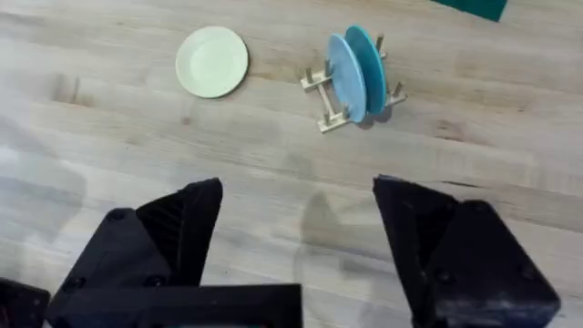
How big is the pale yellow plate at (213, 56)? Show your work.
True span: about 11.5 cm
Opposite edges: (176, 62), (248, 62)
Apparent span = 248 - 176 = 72 px
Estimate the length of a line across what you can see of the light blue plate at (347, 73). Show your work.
True span: about 11.0 cm
Opposite edges: (336, 33), (358, 122)
Apparent span = sqrt((358 - 336)^2 + (122 - 33)^2) = 92 px
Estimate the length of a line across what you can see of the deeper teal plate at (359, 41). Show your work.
True span: about 10.3 cm
Opposite edges: (356, 25), (381, 110)
Apparent span = sqrt((381 - 356)^2 + (110 - 25)^2) = 89 px
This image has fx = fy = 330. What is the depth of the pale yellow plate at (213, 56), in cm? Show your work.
Distance = focal length * true span / apparent span = 330 * 11.5 / 72 = 52.7 cm
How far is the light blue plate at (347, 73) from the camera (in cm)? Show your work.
Distance = focal length * true span / apparent span = 330 * 11.0 / 92 = 39.5 cm
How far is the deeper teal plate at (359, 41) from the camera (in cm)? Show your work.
Distance = focal length * true span / apparent span = 330 * 10.3 / 89 = 38.2 cm
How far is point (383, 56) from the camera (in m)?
0.474
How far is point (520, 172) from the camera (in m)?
0.443
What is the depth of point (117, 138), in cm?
52.3
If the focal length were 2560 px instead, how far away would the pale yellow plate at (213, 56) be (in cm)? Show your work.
Distance = focal length * true span / apparent span = 2560 * 11.5 / 72 = 408.9 cm
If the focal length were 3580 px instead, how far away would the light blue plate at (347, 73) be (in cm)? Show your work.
Distance = focal length * true span / apparent span = 3580 * 11.0 / 92 = 428.0 cm
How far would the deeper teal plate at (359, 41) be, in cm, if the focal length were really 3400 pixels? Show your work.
Distance = focal length * true span / apparent span = 3400 * 10.3 / 89 = 393.5 cm
